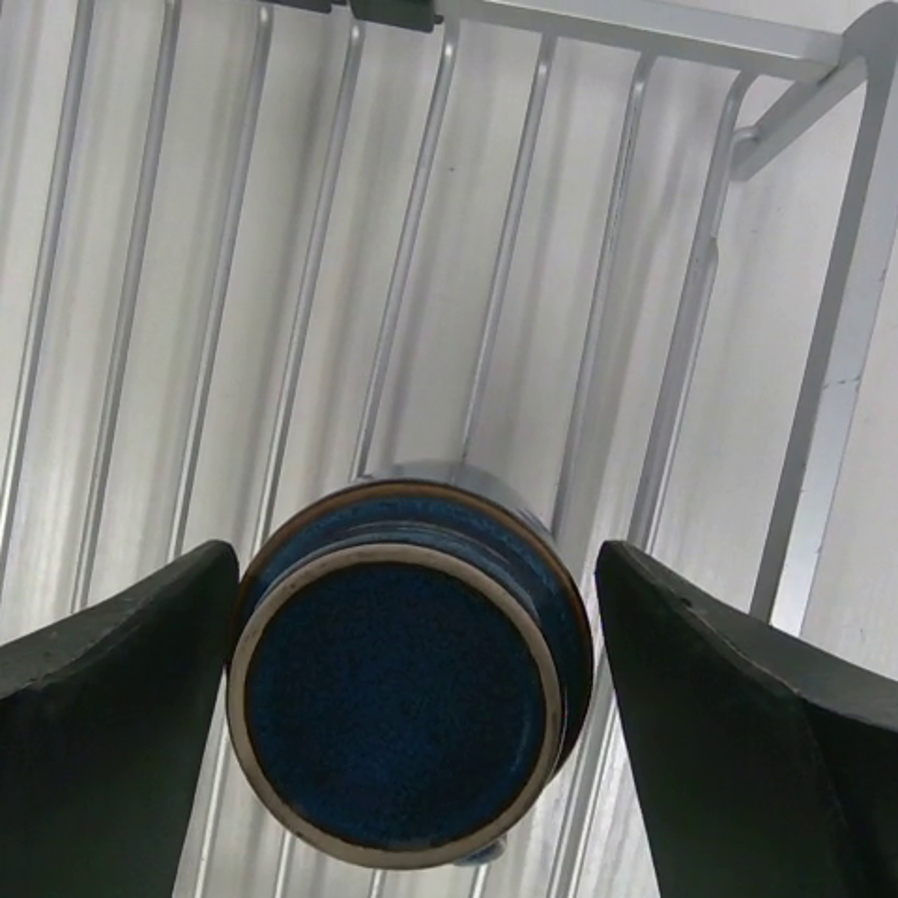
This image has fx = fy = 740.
Q: Estimate the straight-line distance from the gripper tips to the dark blue cup. Measure in centimetres. Tell me briefly.
A: About 3.9 centimeters.
